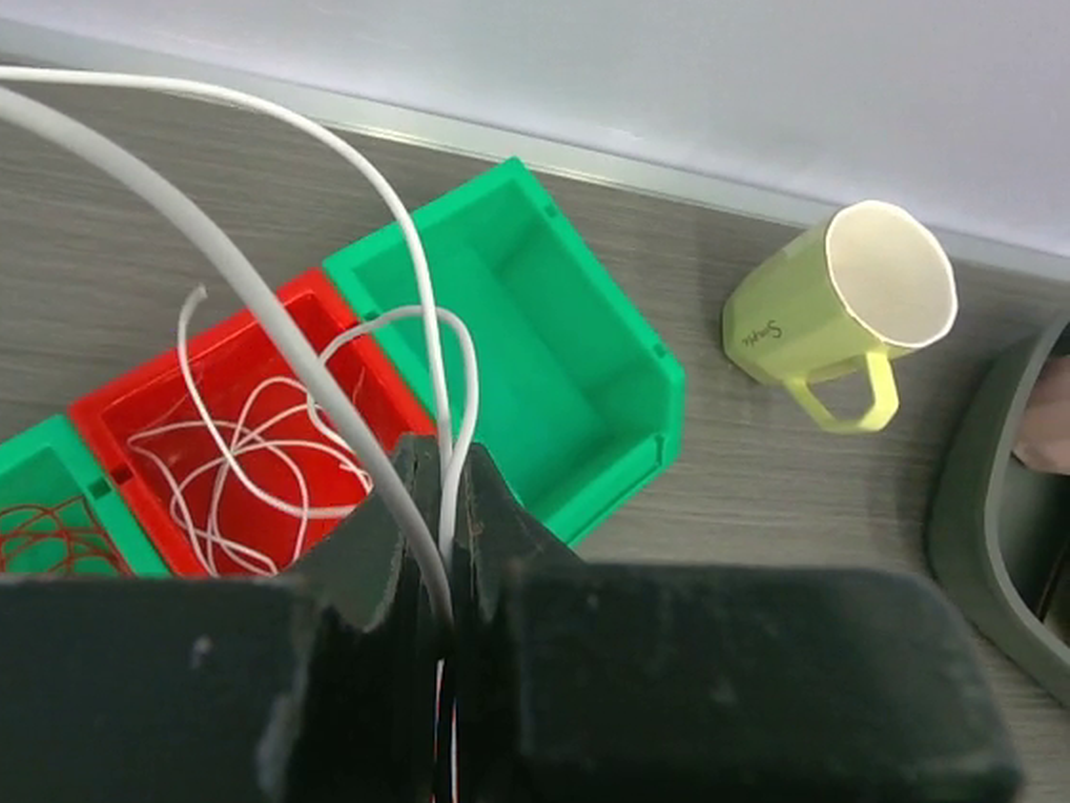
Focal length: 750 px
The width of the yellow-green mug near (843, 309) is 8.8 cm.
